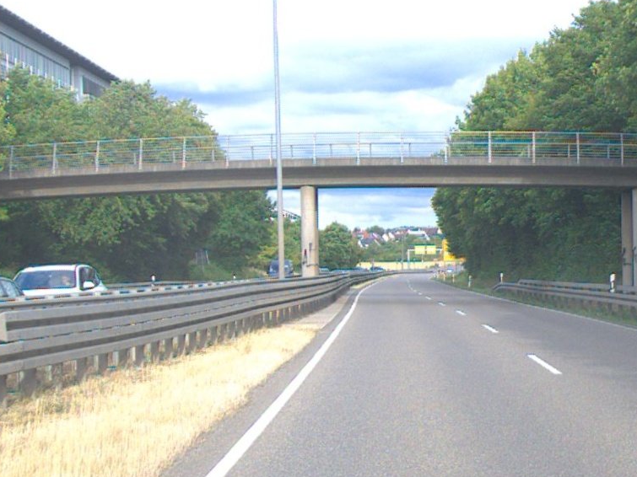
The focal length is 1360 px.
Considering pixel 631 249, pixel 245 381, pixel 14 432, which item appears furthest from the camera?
pixel 631 249

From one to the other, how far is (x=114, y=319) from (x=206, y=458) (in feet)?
26.4

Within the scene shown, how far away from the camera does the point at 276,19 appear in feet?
143

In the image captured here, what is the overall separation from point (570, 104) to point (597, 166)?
9.44 m

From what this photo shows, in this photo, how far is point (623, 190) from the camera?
5927 centimetres

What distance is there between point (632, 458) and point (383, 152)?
52.0m

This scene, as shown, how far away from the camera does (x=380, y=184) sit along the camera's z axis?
60375 mm

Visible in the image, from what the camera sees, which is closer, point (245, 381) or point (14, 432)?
point (14, 432)

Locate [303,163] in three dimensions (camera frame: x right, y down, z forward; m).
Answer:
(-0.58, -2.95, 56.58)

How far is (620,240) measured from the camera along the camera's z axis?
66.3 m

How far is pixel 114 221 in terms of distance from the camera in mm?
79086

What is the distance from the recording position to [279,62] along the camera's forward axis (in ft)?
143

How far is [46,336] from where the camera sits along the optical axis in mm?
15975

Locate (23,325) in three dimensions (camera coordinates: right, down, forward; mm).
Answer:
(-3233, 922, 15384)

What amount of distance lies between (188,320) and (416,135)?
33.8 meters

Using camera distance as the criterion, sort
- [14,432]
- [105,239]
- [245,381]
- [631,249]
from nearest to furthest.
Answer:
[14,432] → [245,381] → [631,249] → [105,239]

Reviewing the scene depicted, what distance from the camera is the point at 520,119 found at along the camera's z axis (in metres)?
75.2

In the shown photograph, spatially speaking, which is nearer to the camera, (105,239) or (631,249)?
(631,249)

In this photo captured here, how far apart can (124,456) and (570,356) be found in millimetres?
13605

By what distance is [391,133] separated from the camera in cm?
5639

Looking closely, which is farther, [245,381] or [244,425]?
[245,381]

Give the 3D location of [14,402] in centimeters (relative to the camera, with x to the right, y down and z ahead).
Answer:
(-354, 183, 1635)

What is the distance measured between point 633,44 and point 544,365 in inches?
850
